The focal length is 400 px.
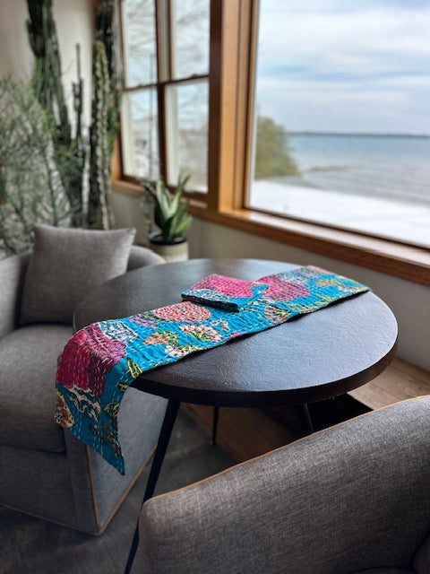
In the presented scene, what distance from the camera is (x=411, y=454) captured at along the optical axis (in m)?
0.70

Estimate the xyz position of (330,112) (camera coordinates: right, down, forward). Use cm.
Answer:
(54, -81, 186)

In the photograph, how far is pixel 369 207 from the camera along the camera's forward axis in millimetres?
1814

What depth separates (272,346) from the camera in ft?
2.83

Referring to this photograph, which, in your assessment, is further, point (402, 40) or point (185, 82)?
point (185, 82)

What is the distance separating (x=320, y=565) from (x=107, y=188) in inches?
109

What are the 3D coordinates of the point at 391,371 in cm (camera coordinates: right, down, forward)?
(61, 30, 139)

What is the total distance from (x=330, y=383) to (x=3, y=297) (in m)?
1.30

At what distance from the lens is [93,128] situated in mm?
2752

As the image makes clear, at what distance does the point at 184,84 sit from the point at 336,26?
1167 millimetres

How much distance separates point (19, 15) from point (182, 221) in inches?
81.7

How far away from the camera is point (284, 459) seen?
65 centimetres

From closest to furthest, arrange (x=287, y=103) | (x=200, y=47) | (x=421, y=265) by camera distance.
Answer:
(x=421, y=265) → (x=287, y=103) → (x=200, y=47)

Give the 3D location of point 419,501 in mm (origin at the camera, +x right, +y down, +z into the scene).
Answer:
(366, 383, 711)

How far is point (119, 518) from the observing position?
1.29 m

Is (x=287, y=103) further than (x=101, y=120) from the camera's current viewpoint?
No

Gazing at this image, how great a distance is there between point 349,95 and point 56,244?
1.42 metres

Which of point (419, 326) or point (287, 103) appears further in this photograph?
point (287, 103)

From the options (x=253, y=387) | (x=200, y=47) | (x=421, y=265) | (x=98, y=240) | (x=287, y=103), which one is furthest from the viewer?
(x=200, y=47)

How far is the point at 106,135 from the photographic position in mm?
2834

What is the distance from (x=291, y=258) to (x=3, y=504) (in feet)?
4.79

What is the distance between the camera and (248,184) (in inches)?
89.7

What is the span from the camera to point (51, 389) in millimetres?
1179
